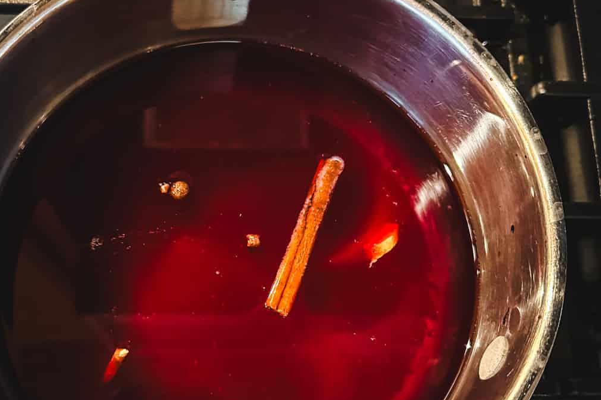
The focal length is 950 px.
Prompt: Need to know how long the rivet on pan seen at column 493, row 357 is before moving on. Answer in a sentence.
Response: At full length, the rivet on pan seen at column 493, row 357 measures close to 0.016 m.

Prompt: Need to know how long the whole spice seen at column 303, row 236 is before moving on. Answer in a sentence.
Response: At full length, the whole spice seen at column 303, row 236 measures close to 0.060 m.

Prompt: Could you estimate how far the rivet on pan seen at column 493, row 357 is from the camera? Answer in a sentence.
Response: The estimated depth of the rivet on pan seen at column 493, row 357 from the camera is 0.326 m.

